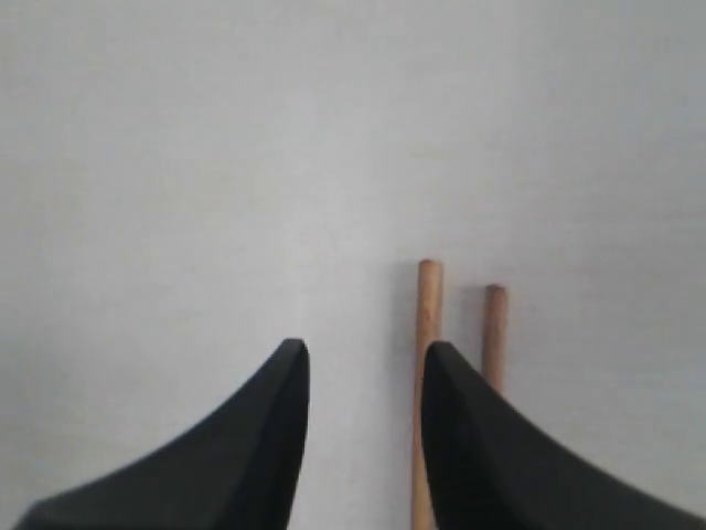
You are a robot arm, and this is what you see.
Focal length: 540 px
Question: The chopsticks located at (428, 310) are less than 30 cm from camera, true?
[A] No
[B] Yes
Answer: [B]

Question: What is the distance between the spot at (544, 281) and the spot at (360, 351), measured point to point?
[A] 20.2 cm
[B] 6.1 cm
[C] 11.1 cm
Answer: [B]

Question: Estimate the distance between the camera and the spot at (216, 383).
[A] 8.5 cm
[B] 18.7 cm
Answer: [B]

Question: How far from the camera would you say the spot at (418, 468) is?
[A] 10.5 cm
[B] 17.1 cm
Answer: [B]

